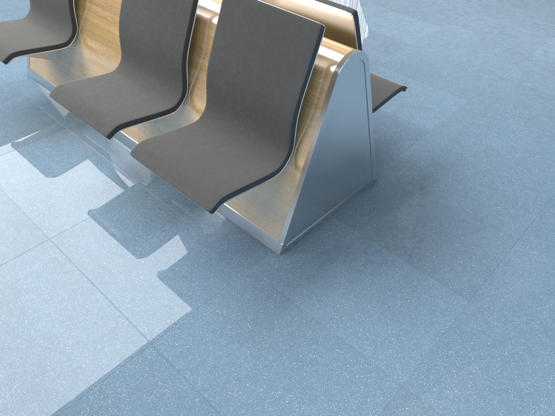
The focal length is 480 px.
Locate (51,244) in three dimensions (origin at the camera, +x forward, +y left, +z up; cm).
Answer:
(206, 97, -15)

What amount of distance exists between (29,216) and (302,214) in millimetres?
1240

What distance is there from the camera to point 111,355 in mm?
1683

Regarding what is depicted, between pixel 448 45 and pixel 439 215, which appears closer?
pixel 439 215

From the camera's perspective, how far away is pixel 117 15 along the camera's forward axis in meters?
2.44

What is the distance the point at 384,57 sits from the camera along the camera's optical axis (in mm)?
3532

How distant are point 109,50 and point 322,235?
1502 mm

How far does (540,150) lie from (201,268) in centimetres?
201

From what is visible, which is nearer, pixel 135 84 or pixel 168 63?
pixel 168 63

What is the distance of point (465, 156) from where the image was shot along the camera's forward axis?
2635mm

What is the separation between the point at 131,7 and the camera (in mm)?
2249

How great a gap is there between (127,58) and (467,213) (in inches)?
71.9

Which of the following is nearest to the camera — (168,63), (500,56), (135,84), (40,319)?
(40,319)

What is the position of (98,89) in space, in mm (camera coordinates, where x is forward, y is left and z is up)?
(2261, 843, 560)

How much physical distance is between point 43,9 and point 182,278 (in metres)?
1.96

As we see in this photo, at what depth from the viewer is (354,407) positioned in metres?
1.57

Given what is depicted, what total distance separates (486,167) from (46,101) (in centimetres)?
259

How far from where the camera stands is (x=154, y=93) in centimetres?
227

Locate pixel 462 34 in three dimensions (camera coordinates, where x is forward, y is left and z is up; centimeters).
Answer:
(389, -150, 141)

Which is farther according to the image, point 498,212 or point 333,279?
point 498,212

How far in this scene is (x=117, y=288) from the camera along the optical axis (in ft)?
6.23

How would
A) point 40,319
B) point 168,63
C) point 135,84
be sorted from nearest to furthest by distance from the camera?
point 40,319, point 168,63, point 135,84

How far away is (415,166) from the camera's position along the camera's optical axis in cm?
256
